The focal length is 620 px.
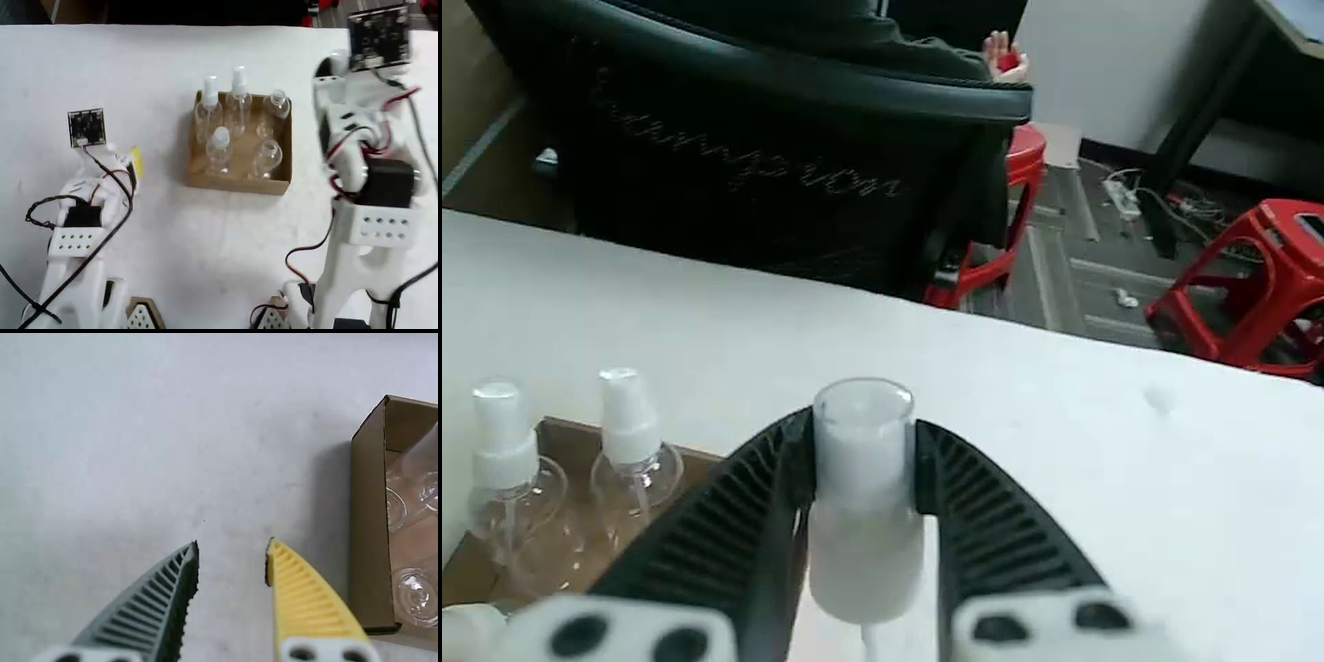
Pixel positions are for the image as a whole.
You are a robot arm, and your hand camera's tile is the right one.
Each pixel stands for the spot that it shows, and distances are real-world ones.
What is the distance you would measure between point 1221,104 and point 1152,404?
1.72 m

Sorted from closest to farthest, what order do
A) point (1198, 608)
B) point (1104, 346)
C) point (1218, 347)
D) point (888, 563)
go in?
1. point (888, 563)
2. point (1198, 608)
3. point (1104, 346)
4. point (1218, 347)

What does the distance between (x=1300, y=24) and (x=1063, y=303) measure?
33.11 inches

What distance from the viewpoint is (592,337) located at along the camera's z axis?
427 mm

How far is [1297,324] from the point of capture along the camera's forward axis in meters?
1.62

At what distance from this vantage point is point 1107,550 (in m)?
0.42

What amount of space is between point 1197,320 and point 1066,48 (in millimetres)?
967

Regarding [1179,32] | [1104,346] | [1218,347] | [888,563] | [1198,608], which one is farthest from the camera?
[1179,32]

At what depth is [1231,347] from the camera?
4.826ft

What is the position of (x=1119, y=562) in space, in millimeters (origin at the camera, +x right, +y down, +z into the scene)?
(148, 154, 418)

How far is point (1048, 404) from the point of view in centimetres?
49.0

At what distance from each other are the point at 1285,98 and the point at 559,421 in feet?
7.29

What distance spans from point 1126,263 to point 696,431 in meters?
1.59

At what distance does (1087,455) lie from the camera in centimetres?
46.8

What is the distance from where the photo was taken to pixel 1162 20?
1860mm

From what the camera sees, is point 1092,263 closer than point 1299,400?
No

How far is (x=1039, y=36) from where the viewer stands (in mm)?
1928

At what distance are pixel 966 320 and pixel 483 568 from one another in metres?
0.37

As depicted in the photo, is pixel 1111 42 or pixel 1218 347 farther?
pixel 1111 42

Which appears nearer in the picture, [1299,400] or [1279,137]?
[1299,400]

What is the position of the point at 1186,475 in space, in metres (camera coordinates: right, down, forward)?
(0.221, 0.110, 0.477)

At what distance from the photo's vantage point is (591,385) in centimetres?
40.5

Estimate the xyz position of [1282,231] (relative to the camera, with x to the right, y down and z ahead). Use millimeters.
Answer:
(825, -212, 1336)
